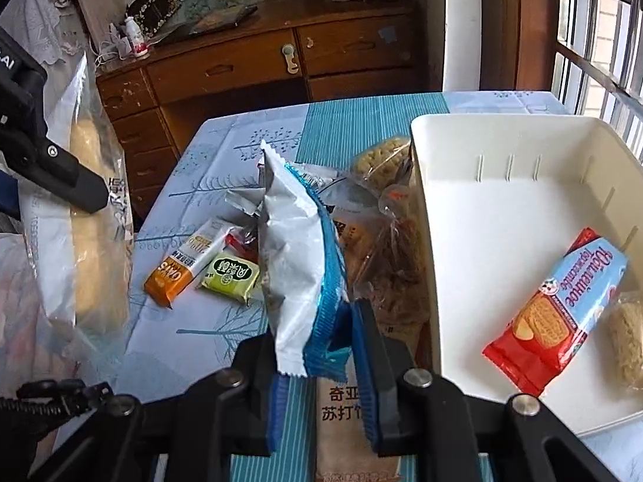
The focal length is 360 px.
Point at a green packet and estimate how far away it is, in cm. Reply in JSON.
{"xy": [232, 278], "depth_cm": 33.8}
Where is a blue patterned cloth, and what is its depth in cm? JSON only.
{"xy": [226, 163], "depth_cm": 52.0}
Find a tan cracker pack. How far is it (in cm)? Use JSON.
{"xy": [350, 445], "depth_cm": 21.1}
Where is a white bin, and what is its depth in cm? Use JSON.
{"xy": [485, 140], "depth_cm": 36.2}
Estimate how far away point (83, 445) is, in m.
0.051
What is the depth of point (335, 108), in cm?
58.4
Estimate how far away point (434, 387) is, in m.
0.073
